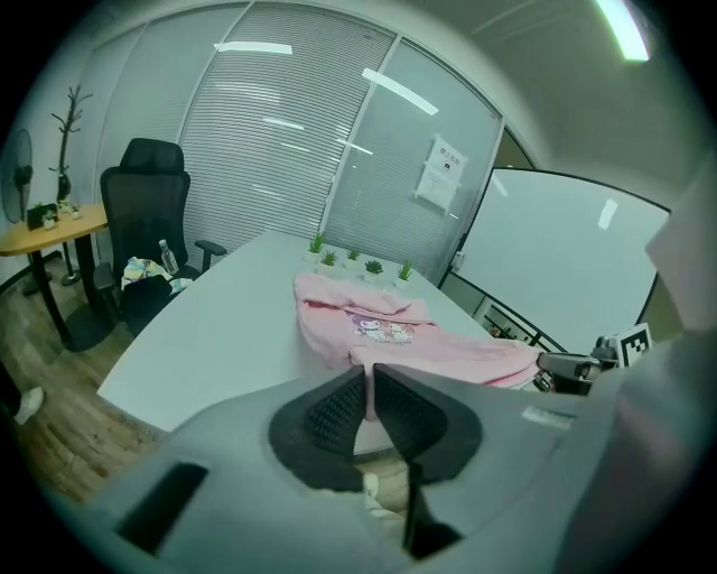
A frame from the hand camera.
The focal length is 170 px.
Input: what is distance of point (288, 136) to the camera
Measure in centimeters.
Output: 73.7 cm.
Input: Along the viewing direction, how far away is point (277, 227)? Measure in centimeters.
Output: 96.2 cm.
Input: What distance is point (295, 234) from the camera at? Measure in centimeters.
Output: 101.3 cm.
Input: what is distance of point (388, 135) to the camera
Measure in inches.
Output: 33.8 in.
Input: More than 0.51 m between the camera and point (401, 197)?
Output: Yes.
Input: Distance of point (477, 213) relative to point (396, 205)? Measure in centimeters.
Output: 62.9 cm.
